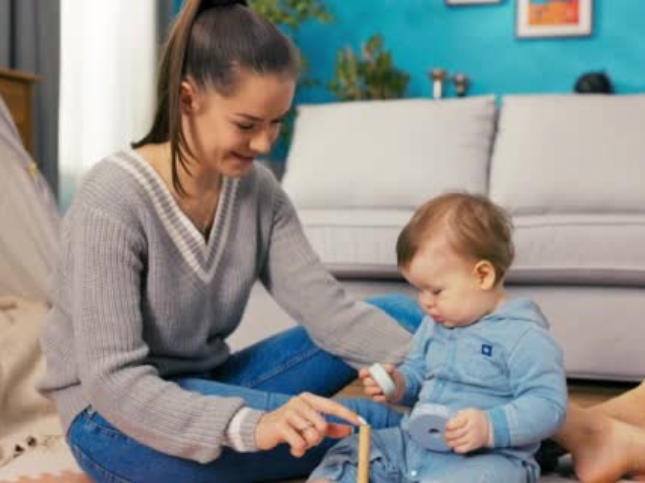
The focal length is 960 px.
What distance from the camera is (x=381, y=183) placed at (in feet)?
8.94

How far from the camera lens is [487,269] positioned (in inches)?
47.6

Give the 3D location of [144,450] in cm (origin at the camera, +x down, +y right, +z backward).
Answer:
(27, -23, -125)

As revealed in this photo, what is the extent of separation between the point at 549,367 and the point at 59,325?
2.12ft

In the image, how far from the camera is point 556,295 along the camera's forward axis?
226 cm

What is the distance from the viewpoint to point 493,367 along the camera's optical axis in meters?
1.20

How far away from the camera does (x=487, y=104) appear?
2909mm

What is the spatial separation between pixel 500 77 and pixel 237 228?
10.7ft

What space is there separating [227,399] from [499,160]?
1768 mm

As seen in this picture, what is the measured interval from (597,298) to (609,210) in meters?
0.38

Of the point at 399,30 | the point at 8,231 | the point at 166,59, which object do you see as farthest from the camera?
the point at 399,30

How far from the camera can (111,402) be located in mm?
1147

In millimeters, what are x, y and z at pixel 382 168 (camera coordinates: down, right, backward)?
(-211, 174, -2746)

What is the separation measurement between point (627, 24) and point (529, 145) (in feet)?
6.19

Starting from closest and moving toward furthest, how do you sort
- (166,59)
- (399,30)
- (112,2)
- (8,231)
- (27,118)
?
(166,59)
(8,231)
(27,118)
(112,2)
(399,30)

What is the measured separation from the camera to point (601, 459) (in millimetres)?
1371

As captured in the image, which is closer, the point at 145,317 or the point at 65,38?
the point at 145,317

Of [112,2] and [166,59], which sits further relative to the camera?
[112,2]

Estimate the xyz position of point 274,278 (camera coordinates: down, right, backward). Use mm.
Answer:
(57, -74, -1467)

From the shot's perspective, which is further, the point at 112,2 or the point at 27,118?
the point at 112,2

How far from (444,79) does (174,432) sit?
3.53 m

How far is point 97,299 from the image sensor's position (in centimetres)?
116

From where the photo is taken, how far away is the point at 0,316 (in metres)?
2.23
